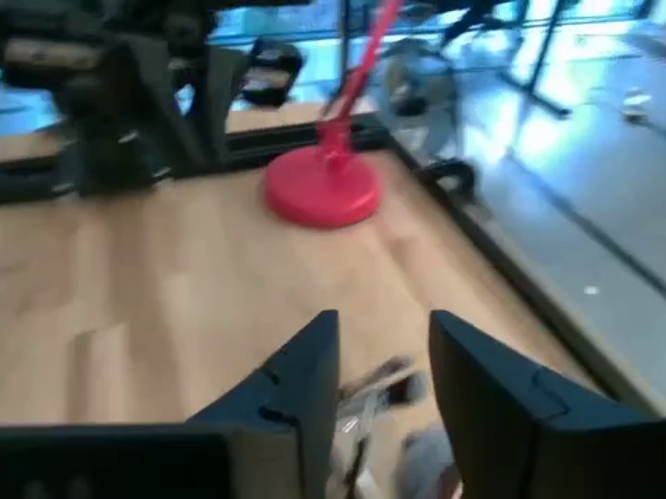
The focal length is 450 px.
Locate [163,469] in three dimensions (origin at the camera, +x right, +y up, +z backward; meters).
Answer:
(-0.013, -0.017, -0.036)

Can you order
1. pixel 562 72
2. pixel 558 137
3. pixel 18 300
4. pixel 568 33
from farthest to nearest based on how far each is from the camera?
1. pixel 568 33
2. pixel 562 72
3. pixel 558 137
4. pixel 18 300

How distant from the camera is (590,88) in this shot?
10.133 feet

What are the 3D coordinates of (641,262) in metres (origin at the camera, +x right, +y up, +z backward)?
(1.260, -0.053, -1.786)

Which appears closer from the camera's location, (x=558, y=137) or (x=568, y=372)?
(x=568, y=372)

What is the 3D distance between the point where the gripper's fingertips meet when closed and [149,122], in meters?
0.220

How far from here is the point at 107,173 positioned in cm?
53.3

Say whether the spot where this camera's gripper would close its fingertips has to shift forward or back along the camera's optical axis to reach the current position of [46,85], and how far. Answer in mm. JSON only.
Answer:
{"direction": "forward", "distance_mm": 157}

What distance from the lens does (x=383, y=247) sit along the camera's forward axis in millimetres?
494

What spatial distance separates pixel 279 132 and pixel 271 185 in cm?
14.3

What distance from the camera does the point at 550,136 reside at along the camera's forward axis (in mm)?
2567

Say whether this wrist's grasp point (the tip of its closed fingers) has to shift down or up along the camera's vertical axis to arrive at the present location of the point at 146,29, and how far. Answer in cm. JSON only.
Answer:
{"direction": "up", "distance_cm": 14.9}

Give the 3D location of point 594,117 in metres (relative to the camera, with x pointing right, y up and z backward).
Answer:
(1.658, 0.841, -2.790)

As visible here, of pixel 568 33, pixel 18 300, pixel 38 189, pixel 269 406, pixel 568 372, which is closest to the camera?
pixel 269 406

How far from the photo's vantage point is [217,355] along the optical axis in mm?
382

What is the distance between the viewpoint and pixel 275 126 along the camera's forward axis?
648mm

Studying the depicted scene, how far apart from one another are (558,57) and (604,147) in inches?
51.16

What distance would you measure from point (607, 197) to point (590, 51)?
82.73 inches

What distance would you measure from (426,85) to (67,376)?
2.155 metres

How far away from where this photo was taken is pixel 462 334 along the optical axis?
90mm

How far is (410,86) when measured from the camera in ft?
7.253

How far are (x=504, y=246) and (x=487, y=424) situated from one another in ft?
1.433

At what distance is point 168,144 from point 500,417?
0.790 feet

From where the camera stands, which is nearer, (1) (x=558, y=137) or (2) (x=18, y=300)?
(2) (x=18, y=300)

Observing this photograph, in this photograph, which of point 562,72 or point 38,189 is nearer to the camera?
point 38,189

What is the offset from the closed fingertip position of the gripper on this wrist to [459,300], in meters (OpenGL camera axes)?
(0.111, -0.031, -0.331)

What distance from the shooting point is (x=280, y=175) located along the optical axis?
54.2cm
